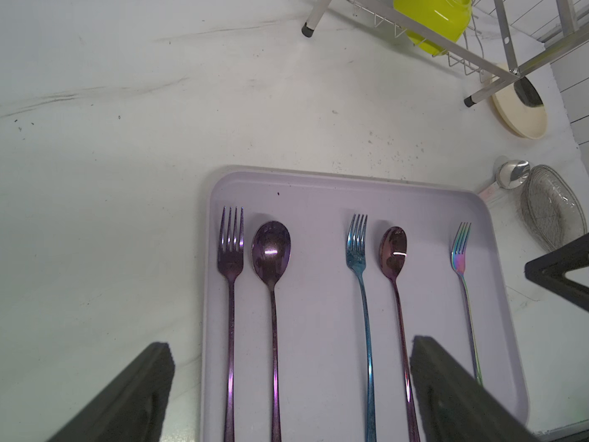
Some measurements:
purple spoon in view: 1
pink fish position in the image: can't see any pink fish
left or right from the gripper to the rose spoon @ (393, 250): right
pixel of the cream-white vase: not in this picture
purple fork in frame: 1
